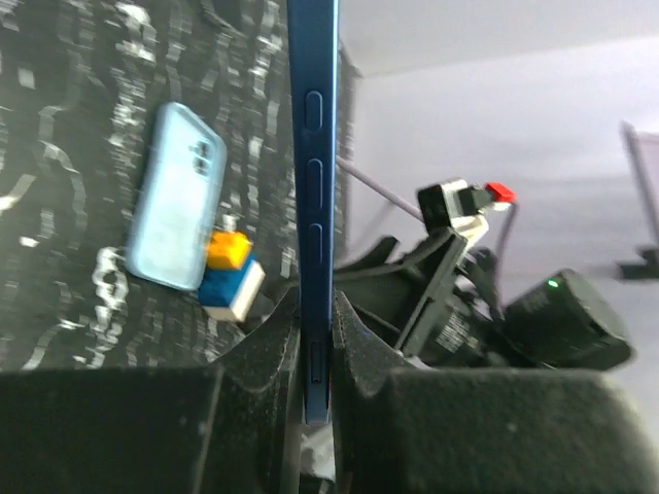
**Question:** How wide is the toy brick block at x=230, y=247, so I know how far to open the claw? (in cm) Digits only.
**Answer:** 3.9

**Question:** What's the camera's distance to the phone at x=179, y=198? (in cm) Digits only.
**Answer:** 35.4

